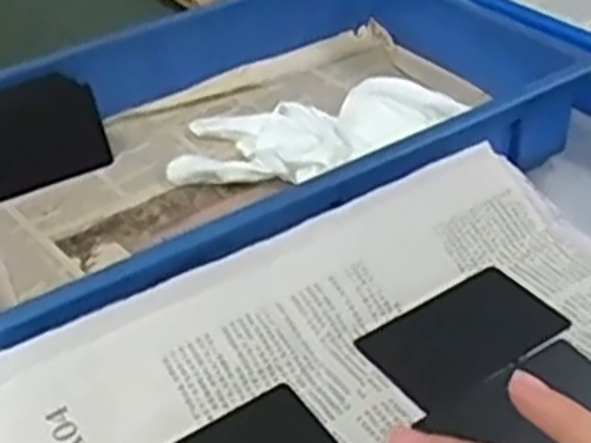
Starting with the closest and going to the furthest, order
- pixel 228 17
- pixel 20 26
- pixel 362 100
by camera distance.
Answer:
pixel 362 100, pixel 228 17, pixel 20 26

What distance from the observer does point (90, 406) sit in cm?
38.7

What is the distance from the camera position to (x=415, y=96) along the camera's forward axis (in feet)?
1.84

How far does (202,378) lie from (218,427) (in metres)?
0.02

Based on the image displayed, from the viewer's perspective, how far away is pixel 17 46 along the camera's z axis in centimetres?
98.3

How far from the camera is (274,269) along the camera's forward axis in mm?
432

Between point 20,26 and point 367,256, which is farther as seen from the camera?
point 20,26

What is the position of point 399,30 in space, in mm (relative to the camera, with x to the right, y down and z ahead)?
(77, -142, 687)

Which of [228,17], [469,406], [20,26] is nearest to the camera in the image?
[469,406]

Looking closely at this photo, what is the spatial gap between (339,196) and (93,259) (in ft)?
0.49

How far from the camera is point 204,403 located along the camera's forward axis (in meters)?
0.39

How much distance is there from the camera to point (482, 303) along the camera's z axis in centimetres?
43.5

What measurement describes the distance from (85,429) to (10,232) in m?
0.21

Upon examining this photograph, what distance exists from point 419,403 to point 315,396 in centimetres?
4.4

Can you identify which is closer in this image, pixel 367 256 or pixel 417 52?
pixel 367 256

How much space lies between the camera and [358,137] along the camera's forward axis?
1.810 feet

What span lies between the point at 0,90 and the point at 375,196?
0.26 m

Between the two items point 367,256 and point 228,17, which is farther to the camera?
point 228,17

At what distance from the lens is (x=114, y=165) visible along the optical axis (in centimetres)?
60.4

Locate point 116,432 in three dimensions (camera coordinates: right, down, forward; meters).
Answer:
(-0.072, 0.085, 0.383)

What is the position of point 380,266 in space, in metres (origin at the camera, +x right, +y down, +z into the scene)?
(0.040, 0.021, 0.441)

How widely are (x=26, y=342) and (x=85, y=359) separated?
25 millimetres

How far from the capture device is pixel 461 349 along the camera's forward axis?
1.346 feet
